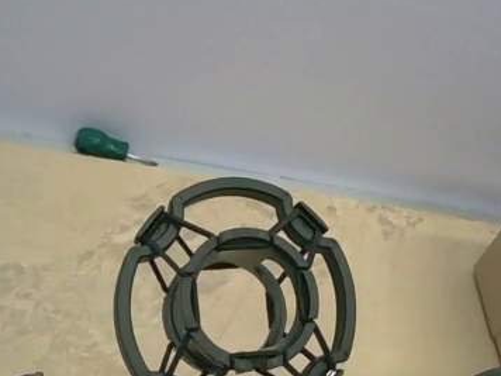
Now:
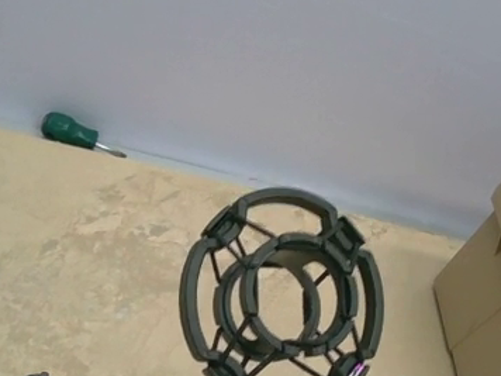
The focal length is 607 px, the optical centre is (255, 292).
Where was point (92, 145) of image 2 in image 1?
[123, 157]
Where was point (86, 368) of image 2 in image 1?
[125, 372]
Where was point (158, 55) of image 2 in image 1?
[180, 63]
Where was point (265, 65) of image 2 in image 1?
[285, 63]
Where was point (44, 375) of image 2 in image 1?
[31, 375]
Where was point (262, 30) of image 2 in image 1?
[279, 29]
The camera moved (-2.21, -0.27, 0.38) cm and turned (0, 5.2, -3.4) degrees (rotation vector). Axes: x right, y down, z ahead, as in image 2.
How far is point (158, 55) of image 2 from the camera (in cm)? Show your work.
In image 1: (180, 63)
Lens distortion: small
Without the rotation = (180, 63) rotated by (0, -5.2, 3.4) degrees = (137, 54)
Disparity in x = 137 − 158 = -21 px
Pixels from centre = 137 − 255 = -118 px
Depth = (focal length × move right − pixels from centre × move ahead) ÷ disparity = (607 × (-2.21) − (-118) × 0.38) ÷ (-21) = (-1341.47 − (-44.84)) ÷ (-21) = -1296.63 ÷ (-21) = 61.7 cm
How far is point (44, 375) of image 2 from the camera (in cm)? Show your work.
In image 1: (31, 375)
Lens distortion: small
Without the rotation = (31, 375) rotated by (0, -5.2, 3.4) degrees = (-39, 363)
Disparity in x = -39 − 44 = -83 px
Pixels from centre = -39 − 255 = -294 px
Depth = (focal length × move right − pixels from centre × move ahead) ÷ disparity = (607 × (-2.21) − (-294) × 0.38) ÷ (-83) = (-1341.47 − (-111.72)) ÷ (-83) = -1229.75 ÷ (-83) = 14.8 cm
